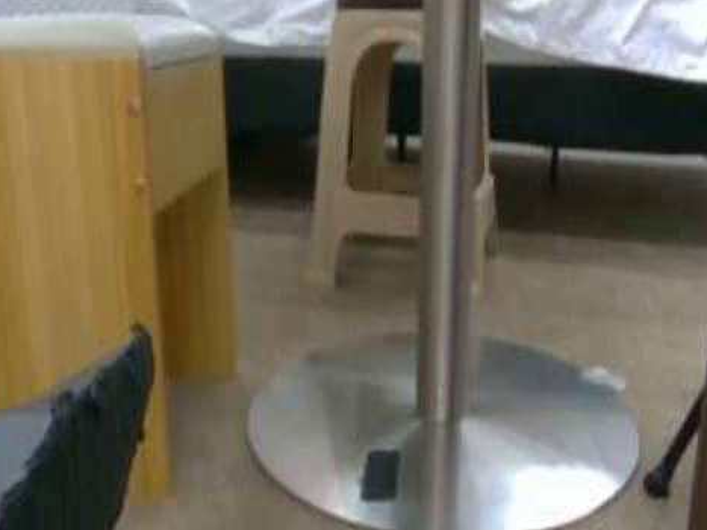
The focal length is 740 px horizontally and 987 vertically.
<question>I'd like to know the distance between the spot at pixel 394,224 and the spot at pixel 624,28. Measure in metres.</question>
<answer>approximately 0.65m</answer>
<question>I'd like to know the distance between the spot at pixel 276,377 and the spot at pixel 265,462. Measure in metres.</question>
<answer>approximately 0.21m</answer>
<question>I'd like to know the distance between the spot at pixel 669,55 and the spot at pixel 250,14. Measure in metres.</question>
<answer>approximately 1.00m</answer>
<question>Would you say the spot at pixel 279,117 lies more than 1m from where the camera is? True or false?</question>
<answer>true</answer>
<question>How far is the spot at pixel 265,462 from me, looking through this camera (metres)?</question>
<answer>approximately 0.95m</answer>
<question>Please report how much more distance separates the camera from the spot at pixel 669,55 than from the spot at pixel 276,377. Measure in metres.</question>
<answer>approximately 0.50m</answer>
